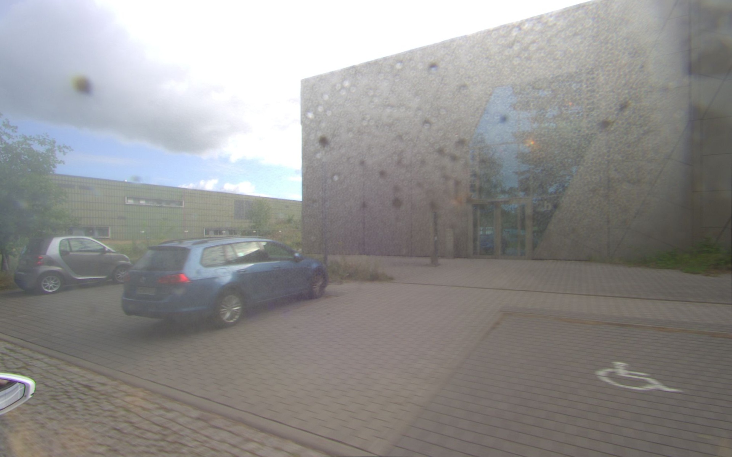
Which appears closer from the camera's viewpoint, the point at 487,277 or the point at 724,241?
the point at 487,277

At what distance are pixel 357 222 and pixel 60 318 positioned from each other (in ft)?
46.7

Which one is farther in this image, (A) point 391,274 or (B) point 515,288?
(A) point 391,274

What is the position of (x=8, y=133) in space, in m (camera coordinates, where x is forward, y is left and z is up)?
(12.25, 11.72, 3.21)

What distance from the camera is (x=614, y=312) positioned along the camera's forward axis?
22.3 feet

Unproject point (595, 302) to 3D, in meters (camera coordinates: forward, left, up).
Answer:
(7.67, -4.70, -1.31)

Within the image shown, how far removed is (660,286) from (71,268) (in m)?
15.8

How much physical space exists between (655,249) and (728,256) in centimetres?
199

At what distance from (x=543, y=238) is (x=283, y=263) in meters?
12.1

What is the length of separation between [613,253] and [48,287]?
18.7 metres

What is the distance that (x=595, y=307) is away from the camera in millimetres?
7244

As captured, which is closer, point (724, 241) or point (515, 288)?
point (515, 288)

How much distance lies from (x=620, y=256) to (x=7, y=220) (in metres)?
21.5

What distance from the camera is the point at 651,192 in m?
13.8

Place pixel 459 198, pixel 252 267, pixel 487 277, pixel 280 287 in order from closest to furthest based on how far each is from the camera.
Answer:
1. pixel 252 267
2. pixel 280 287
3. pixel 487 277
4. pixel 459 198

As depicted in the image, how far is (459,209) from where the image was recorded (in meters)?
17.4

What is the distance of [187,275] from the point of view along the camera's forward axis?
5806 millimetres

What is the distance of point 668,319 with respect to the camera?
6.21 metres

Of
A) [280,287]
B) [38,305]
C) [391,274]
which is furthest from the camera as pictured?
[391,274]

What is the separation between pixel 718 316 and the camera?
20.9 feet

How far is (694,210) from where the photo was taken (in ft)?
43.3

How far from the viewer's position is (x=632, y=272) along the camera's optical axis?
11519mm

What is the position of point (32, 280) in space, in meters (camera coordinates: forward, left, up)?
(10.13, 9.04, -1.18)
